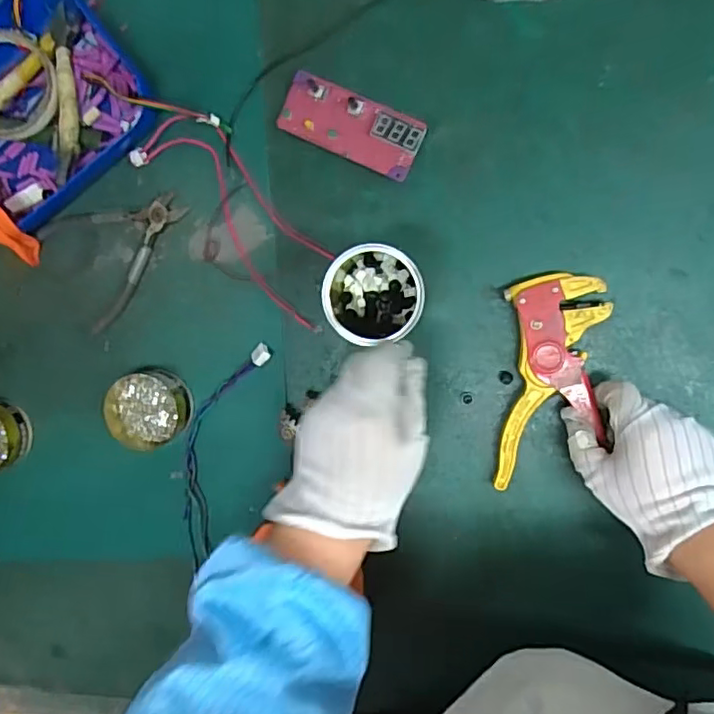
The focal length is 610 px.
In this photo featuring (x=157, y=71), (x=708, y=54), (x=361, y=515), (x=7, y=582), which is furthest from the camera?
(x=7, y=582)

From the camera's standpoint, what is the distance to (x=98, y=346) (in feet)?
1.770

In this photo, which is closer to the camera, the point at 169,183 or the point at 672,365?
the point at 672,365

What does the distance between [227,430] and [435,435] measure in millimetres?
180

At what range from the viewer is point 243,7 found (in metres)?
0.499

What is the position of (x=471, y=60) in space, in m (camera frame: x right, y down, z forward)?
(0.089, -0.230, 0.469)

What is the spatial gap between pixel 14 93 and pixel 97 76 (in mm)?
86

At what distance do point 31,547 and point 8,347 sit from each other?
18.9 cm

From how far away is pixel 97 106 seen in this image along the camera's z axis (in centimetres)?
51.8

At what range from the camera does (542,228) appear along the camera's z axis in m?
0.474

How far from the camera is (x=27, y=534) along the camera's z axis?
1.870ft

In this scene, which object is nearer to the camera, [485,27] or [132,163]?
[485,27]

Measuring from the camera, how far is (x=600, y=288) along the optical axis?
45.3 cm

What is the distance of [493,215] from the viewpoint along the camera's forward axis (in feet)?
1.572

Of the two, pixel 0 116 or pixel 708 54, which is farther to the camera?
pixel 0 116

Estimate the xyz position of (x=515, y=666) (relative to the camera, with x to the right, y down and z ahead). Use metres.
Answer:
(0.109, 0.212, 0.416)

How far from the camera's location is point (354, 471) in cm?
35.5

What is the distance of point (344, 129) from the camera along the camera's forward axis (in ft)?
1.585

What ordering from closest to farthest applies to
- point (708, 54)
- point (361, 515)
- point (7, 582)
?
1. point (361, 515)
2. point (708, 54)
3. point (7, 582)

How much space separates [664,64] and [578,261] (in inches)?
6.16

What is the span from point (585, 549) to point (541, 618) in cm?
7.0

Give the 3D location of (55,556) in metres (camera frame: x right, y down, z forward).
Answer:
(-0.284, 0.188, 0.571)

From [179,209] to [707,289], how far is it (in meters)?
0.430
